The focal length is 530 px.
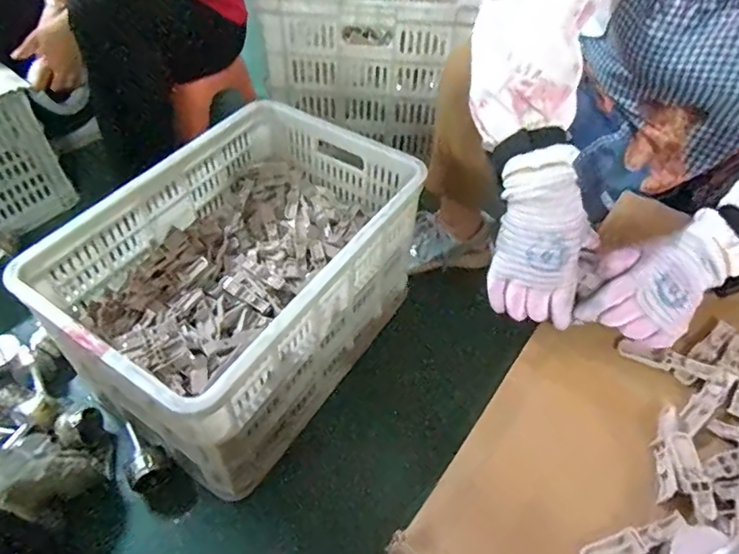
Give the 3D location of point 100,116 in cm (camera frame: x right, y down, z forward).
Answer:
(-64.0, -38.3, 125.7)

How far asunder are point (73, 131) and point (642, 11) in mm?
1184

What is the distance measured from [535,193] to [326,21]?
77.8 centimetres

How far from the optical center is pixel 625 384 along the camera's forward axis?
0.567 meters

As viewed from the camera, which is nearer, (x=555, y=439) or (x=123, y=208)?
(x=555, y=439)

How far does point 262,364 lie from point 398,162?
0.423 meters

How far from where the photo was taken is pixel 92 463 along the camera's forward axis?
788 mm

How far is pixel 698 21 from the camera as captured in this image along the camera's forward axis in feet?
2.049

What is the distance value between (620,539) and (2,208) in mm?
1331

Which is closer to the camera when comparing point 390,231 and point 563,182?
point 563,182

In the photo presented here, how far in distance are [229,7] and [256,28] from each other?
8.1 centimetres

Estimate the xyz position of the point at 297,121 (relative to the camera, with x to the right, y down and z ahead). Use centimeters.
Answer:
(-13.4, -28.7, 98.3)

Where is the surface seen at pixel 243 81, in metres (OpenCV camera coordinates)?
(-0.321, -0.498, 1.358)

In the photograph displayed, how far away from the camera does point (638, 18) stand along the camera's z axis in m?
0.653

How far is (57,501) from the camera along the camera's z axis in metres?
0.748

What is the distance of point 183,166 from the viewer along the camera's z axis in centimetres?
89.5

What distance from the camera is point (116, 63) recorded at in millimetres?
1165

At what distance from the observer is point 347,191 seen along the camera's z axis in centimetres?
99.8

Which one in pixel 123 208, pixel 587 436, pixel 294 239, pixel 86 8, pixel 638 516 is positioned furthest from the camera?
pixel 86 8

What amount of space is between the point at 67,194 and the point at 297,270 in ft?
2.477

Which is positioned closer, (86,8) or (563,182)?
(563,182)

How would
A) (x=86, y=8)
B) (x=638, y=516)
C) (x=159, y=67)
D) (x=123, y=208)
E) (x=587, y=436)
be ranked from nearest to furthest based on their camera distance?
(x=638, y=516) → (x=587, y=436) → (x=123, y=208) → (x=86, y=8) → (x=159, y=67)

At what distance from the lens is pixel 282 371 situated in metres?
0.736
